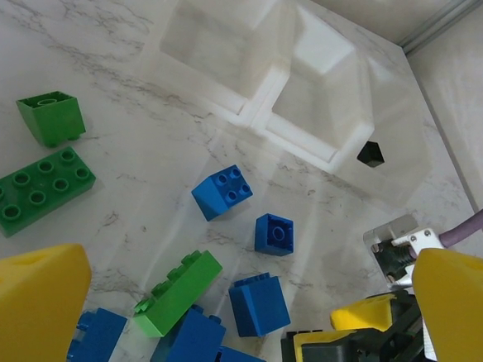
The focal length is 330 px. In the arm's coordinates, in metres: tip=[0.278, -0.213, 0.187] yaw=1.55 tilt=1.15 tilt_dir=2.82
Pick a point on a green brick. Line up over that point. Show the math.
Green brick: at (158, 312)
Where the gripper would land: (110, 313)
Gap right in the image ≈ 0.023 m
Gap up in the image ≈ -0.001 m
Image right, in the arm's axes = (cos(yaw), sin(yaw)) = (cos(1.55), sin(1.55)) = (0.021, 1.000)
Image up, in the arm's axes = (-sin(yaw), cos(yaw)) = (-1.000, 0.021)
Move = gap right × image right + gap up × image up = 0.023 × (0.021, 1.000) + (-0.001) × (-1.000, 0.021) = (0.001, 0.023) m
New position = tip + move = (0.278, -0.213) + (0.001, 0.023) = (0.279, -0.190) m
Distance to move = √(0.001² + 0.023²) = 0.023 m
Already lined up (within 0.02 m)? 0.023 ≥ 0.02, so no
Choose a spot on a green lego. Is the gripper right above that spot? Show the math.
Green lego: at (21, 197)
Where the gripper would land: (110, 313)
Gap right in the image ≈ -0.073 m
Gap up in the image ≈ 0.060 m
Image right, in the arm's axes = (cos(yaw), sin(yaw)) = (cos(1.55), sin(1.55)) = (0.021, 1.000)
Image up, in the arm's axes = (-sin(yaw), cos(yaw)) = (-1.000, 0.021)
Move = gap right × image right + gap up × image up = -0.073 × (0.021, 1.000) + 0.060 × (-1.000, 0.021) = (-0.062, -0.072) m
New position = tip + move = (0.278, -0.213) + (-0.062, -0.072) = (0.216, -0.285) m
Distance to move = √((-0.062)² + (-0.072)²) = 0.095 m
Lined up (within 0.02 m)? 0.095 ≥ 0.02, so no
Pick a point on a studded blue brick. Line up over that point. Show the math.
Studded blue brick: at (226, 188)
Where the gripper would land: (110, 313)
Gap right in the image ≈ 0.064 m
Gap up in the image ≈ 0.098 m
Image right, in the arm's axes = (cos(yaw), sin(yaw)) = (cos(1.55), sin(1.55)) = (0.021, 1.000)
Image up, in the arm's axes = (-sin(yaw), cos(yaw)) = (-1.000, 0.021)
Move = gap right × image right + gap up × image up = 0.064 × (0.021, 1.000) + 0.098 × (-1.000, 0.021) = (-0.097, 0.066) m
New position = tip + move = (0.278, -0.213) + (-0.097, 0.066) = (0.181, -0.147) m
Distance to move = √((-0.097)² + 0.066²) = 0.117 m
Already lined up (within 0.02 m)? 0.117 ≥ 0.02, so no
